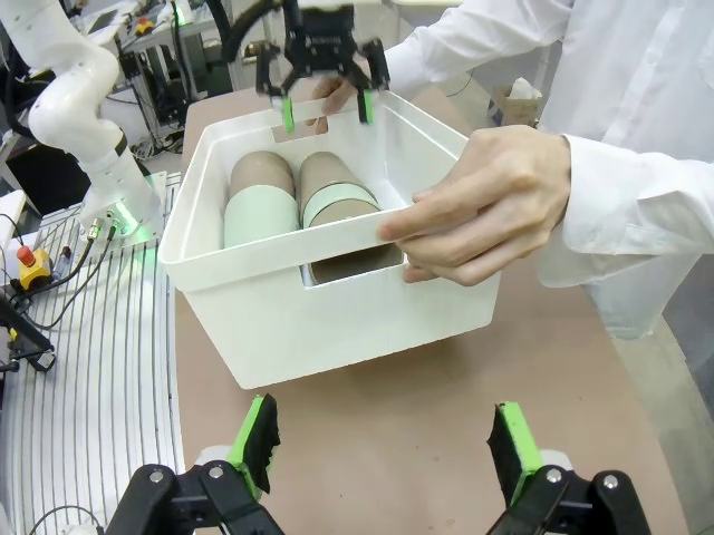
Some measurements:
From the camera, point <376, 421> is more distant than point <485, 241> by 233 millimetres.
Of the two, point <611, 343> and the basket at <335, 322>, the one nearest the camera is the basket at <335, 322>.
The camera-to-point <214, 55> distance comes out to 2504 millimetres.
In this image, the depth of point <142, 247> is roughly 814 millimetres.
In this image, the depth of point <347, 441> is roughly 445 millimetres.
